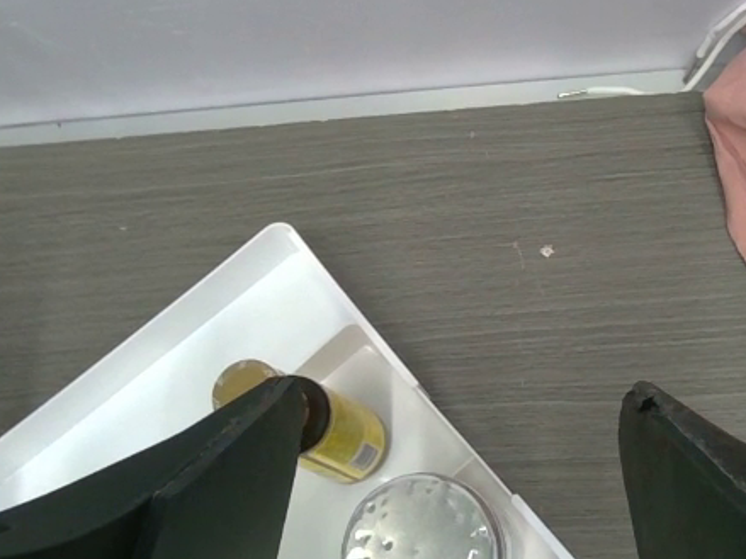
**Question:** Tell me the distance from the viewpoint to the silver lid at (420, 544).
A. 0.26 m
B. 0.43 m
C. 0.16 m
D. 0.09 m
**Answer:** A

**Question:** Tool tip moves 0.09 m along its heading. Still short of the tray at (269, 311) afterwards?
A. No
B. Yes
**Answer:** B

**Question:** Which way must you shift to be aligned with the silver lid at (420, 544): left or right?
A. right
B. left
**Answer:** B

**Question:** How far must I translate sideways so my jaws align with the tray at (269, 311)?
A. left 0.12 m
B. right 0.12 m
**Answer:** A

